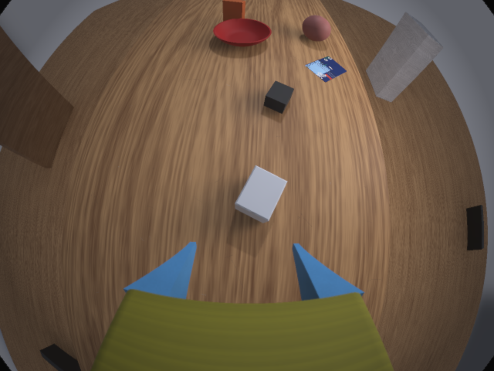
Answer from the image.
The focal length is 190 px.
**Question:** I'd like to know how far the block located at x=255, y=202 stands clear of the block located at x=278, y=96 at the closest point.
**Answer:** About 0.11 metres

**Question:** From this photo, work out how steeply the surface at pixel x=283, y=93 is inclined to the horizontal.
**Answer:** About 0°

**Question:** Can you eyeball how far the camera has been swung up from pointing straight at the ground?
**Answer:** About 14°

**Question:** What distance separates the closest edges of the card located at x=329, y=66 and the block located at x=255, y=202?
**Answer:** About 0.23 metres

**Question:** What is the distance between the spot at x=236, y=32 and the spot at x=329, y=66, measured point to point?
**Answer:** About 0.21 metres

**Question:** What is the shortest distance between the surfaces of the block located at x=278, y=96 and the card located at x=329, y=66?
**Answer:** About 0.09 metres

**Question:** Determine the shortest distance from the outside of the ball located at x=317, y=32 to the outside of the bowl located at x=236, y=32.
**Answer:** About 0.08 metres

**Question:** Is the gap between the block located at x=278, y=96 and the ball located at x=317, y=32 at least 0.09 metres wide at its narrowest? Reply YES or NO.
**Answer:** YES

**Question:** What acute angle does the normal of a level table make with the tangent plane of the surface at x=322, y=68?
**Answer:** About 90°

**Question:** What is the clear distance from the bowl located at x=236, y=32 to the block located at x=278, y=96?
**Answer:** About 0.11 metres

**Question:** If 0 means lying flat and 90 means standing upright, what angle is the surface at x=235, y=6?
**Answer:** About 89°

